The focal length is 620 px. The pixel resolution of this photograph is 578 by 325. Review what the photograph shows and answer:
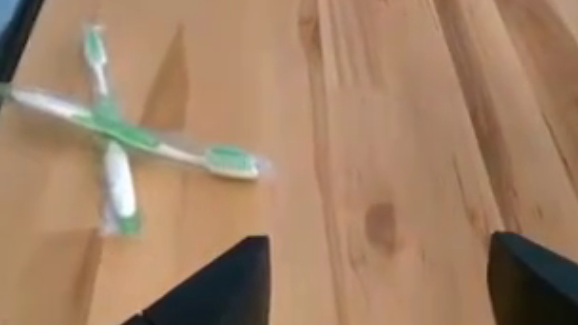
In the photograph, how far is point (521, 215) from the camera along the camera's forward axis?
1.064 ft

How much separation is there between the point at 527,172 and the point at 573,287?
0.924 feet

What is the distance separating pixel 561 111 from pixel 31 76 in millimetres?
364

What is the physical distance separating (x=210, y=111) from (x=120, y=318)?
148 mm

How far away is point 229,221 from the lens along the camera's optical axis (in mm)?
348

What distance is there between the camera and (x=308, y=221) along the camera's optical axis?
341mm

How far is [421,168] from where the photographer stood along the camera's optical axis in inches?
13.95

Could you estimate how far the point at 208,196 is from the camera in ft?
1.184

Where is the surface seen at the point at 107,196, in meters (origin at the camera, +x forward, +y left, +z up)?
(0.368, 0.105, -0.020)

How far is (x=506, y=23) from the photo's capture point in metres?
0.428

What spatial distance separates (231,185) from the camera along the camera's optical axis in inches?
14.34

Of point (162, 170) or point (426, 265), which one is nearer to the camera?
point (426, 265)

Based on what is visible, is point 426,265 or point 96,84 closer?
point 426,265

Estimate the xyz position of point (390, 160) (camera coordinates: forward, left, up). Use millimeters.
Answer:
(362, -61, 1)

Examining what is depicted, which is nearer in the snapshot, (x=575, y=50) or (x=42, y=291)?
(x=42, y=291)

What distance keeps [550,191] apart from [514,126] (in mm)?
51

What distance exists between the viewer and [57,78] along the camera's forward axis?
1.470 ft

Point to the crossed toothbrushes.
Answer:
(120,141)
